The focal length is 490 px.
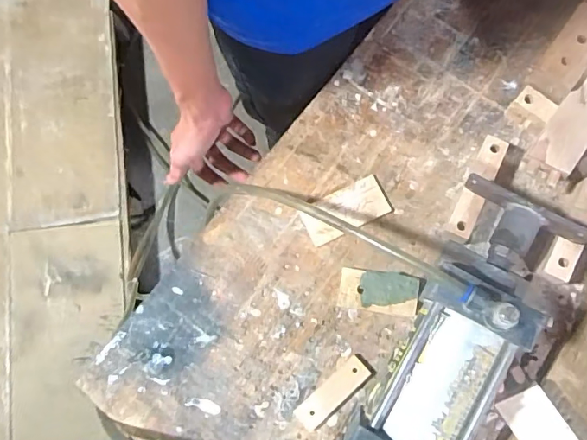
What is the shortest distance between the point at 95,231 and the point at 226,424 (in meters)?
0.873

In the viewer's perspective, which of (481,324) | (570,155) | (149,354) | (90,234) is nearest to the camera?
(481,324)

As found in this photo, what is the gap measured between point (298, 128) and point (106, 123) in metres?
0.896

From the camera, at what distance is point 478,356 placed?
0.386 metres

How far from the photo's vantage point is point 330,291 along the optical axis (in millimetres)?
510

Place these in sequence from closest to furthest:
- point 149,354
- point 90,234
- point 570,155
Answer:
1. point 570,155
2. point 149,354
3. point 90,234

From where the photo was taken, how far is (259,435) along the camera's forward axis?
0.490 m

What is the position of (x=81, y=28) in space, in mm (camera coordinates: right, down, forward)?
(-551, -504, 1379)

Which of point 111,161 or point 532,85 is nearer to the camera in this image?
point 532,85

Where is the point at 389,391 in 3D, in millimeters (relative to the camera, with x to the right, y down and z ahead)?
(81, 144, 400)

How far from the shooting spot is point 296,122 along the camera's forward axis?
0.554m

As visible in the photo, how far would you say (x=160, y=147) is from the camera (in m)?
1.419

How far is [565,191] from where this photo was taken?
493 mm

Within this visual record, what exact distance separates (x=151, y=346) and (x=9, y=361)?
0.888m

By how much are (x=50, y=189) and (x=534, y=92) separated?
1.154 m

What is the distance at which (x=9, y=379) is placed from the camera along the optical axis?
1.218m

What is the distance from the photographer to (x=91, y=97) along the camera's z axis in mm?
1322

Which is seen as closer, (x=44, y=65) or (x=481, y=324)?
(x=481, y=324)

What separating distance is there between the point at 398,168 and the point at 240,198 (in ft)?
0.576

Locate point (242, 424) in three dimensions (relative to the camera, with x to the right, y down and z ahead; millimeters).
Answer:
(-50, 205, 494)

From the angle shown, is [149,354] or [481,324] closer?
[481,324]

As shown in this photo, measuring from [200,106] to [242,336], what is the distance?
239 mm

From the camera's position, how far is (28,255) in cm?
126.0
